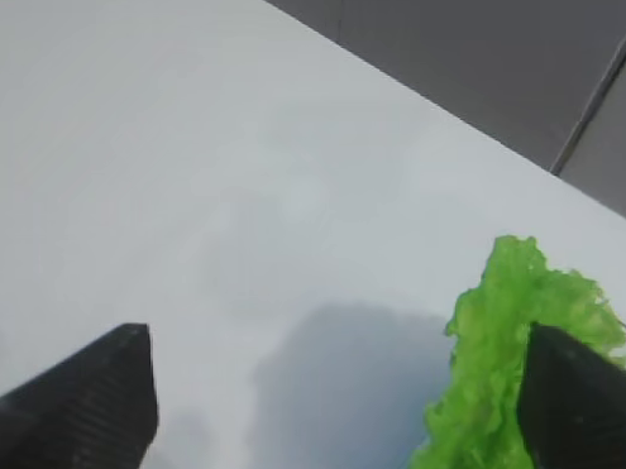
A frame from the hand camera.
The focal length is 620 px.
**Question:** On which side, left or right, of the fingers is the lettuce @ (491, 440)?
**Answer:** Right for the lettuce @ (491, 440).

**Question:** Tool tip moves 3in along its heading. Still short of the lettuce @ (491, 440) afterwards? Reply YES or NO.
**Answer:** NO.

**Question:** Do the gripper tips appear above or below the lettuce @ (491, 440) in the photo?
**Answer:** In the photo, the gripper tips are above the lettuce @ (491, 440).

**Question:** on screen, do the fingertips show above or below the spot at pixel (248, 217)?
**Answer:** The fingertips appear below the spot at pixel (248, 217) in the photo.

